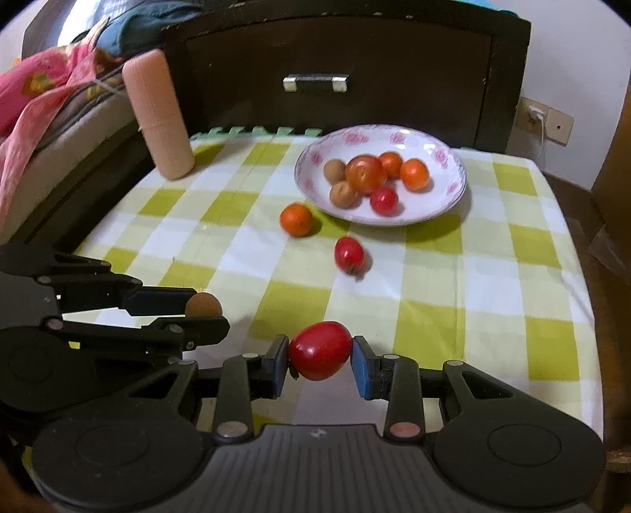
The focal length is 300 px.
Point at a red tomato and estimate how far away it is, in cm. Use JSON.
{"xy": [318, 351], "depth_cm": 13.2}
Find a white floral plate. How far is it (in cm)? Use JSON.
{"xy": [373, 139], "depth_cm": 34.3}
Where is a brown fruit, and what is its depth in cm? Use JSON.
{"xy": [202, 305], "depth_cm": 17.5}
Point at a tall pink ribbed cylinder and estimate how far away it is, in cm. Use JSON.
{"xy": [148, 81], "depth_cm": 25.2}
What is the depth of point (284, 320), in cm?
23.2
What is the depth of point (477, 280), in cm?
23.0
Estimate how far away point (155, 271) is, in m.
0.275
